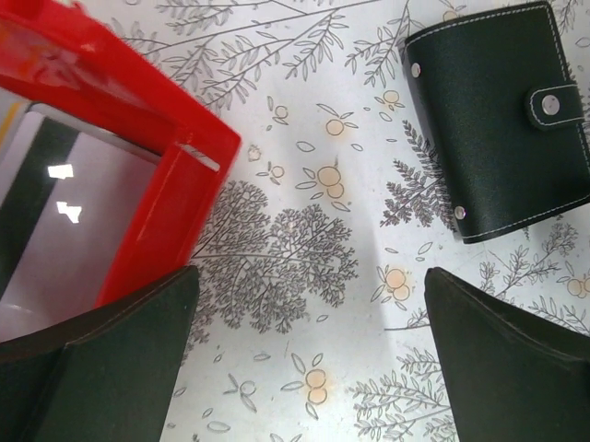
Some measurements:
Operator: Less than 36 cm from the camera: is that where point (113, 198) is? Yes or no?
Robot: yes
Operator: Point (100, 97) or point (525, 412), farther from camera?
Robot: point (100, 97)
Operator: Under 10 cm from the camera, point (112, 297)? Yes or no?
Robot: no
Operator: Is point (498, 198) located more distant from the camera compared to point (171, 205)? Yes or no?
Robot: yes
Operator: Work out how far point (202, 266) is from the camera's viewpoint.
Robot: Roughly 18.0 cm from the viewpoint.
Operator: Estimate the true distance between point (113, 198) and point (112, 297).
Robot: About 4.9 cm apart.
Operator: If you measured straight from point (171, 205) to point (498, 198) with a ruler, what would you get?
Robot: Best guess: 14.5 cm.
